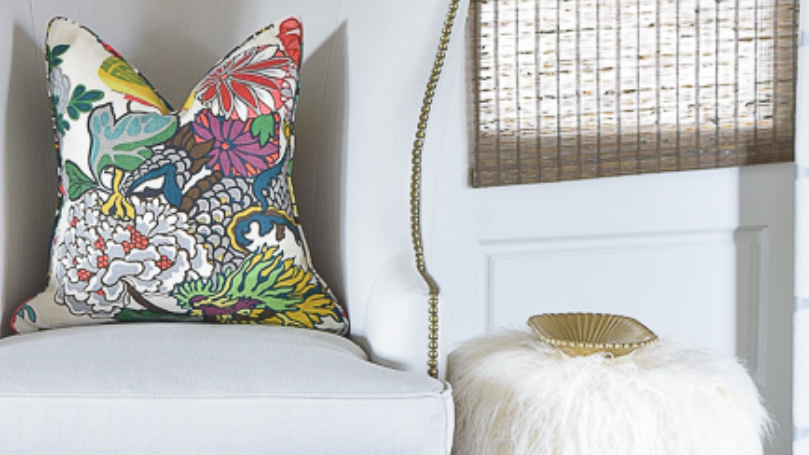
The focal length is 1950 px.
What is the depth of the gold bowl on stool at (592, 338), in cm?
269.9
